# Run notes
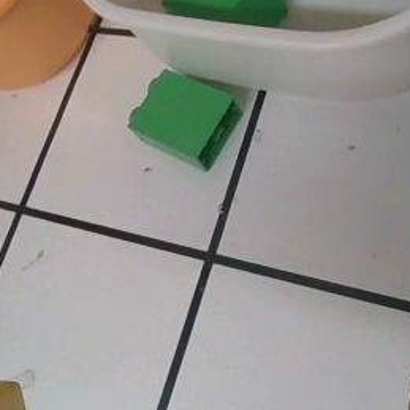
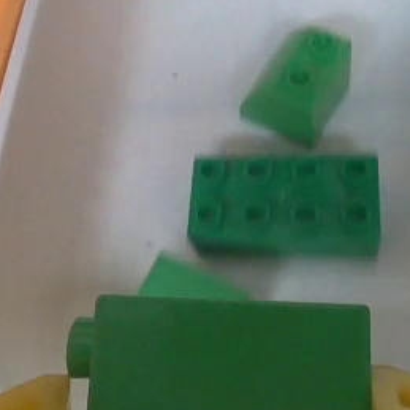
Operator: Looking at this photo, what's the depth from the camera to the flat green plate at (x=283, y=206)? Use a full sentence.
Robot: The distance from the camera to the flat green plate at (x=283, y=206) comes out to 20.8 cm.
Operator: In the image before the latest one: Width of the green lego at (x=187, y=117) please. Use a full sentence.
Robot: Measured across, the green lego at (x=187, y=117) comes to 4.1 cm.
